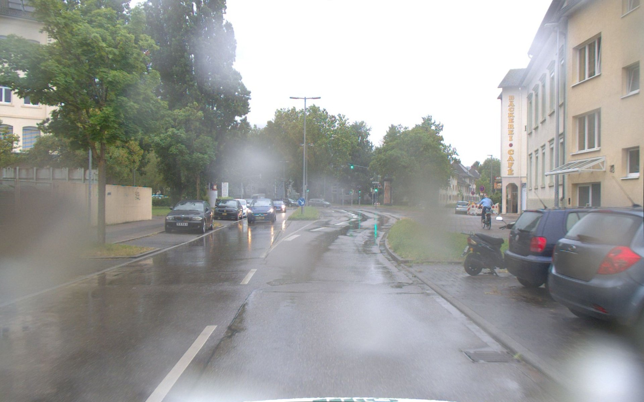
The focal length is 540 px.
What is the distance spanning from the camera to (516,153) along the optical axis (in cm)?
5392

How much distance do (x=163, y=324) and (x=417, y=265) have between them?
7189 millimetres

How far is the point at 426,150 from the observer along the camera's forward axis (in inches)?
2851

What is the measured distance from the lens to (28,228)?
1918cm

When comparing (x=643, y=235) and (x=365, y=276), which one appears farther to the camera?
(x=365, y=276)

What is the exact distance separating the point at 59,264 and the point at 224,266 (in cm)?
388

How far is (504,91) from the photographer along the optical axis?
54474mm

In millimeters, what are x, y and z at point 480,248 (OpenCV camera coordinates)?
(3125, 980, 11031)

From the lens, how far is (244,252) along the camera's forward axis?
15.3m

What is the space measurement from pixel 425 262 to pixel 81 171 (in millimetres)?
22511

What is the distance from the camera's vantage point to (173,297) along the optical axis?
858cm

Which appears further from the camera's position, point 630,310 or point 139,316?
point 139,316

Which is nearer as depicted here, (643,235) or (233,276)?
(643,235)

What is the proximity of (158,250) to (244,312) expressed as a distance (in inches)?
365

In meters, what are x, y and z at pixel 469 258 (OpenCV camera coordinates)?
(2.91, 1.19, 11.09)

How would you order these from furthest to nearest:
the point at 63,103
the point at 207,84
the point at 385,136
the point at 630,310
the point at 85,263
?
the point at 385,136, the point at 207,84, the point at 63,103, the point at 85,263, the point at 630,310

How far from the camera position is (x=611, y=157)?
19.2 m

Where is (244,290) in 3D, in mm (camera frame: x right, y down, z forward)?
(-1382, 1483, 9069)

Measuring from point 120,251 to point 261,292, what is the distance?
746cm

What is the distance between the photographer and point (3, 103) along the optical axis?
153 feet

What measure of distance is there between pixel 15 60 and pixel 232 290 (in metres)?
9.68

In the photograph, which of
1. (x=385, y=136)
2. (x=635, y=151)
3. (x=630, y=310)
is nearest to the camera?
(x=630, y=310)

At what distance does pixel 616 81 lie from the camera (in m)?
18.9
